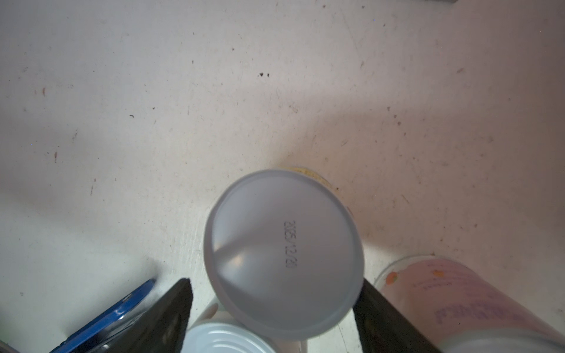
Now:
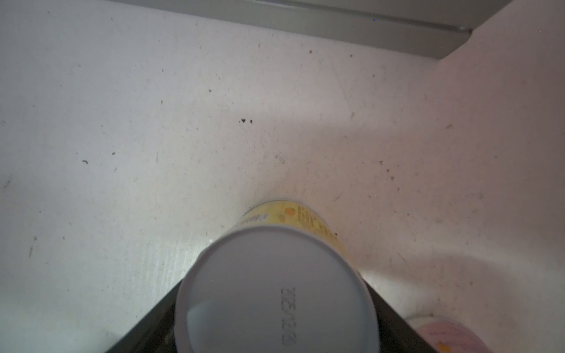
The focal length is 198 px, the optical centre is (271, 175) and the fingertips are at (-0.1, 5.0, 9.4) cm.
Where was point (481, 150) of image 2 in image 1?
[494, 93]
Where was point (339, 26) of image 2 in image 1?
out of view
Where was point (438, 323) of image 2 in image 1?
[438, 260]
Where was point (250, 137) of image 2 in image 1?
[267, 89]
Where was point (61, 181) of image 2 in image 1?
[113, 132]
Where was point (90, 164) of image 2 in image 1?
[135, 118]
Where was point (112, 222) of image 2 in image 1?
[152, 167]
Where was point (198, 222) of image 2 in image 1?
[221, 166]
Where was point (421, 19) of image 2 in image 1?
out of view
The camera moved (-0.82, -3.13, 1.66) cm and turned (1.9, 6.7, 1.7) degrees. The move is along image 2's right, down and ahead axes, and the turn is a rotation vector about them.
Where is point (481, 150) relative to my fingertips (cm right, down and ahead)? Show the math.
Match in image 1: (494, 93)
Lens distortion: small
Without the rotation = (494, 93) rotated by (-1.9, -6.7, -1.7) degrees = (443, 104)
Parallax in y = 104 − 150 = -46 px
Pixels from centre = 104 − 175 = -71 px
Depth = (focal length × move down − pixels from centre × move ahead) / parallax = (198 × (-3.13) − (-71) × 1.66) / (-46) = (-619.74 − (-117.86)) / (-46) = -501.88 / (-46) = 10.9 cm
Right of the camera = (x − centre x) × depth / focal length = (481 − 271) × 10.9 / 198 = 11.6 cm
Down from the camera = (y − centre y) × depth / focal length = (150 − 175) × 10.9 / 198 = -1.4 cm
Offset = (right, down, depth) − fingertips = (11.6, -1.4, 10.9) − (-0.1, 5.0, 9.4) = (11.7, -6.4, 1.5) cm
Would closing now pinch that exact spot? no
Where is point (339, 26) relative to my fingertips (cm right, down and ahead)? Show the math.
Match in image 1: out of view, so can't triangulate
Estimated depth ≈ 11.4 cm
Right of the camera ≈ 4.0 cm
Down from the camera ≈ -8.0 cm
Offset = (right, down, depth) − fingertips = (4.0, -8.0, 11.4) − (-0.1, 5.0, 9.4) = (4.1, -13.0, 2.0) cm
Would closing now pinch that exact spot? no
